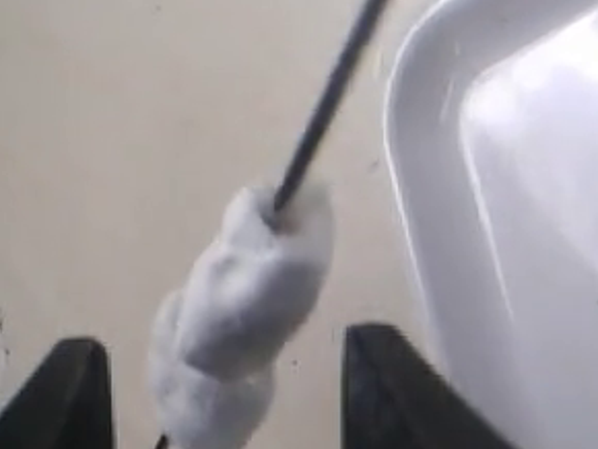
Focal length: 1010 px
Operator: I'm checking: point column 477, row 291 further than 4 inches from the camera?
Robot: yep
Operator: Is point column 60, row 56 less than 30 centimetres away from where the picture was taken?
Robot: nope
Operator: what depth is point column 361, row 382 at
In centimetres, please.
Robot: 10.6 centimetres
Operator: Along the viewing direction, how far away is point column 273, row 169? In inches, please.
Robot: 11.8 inches
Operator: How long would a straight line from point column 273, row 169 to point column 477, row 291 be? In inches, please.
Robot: 3.4 inches
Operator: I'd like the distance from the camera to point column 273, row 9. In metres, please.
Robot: 0.300 metres
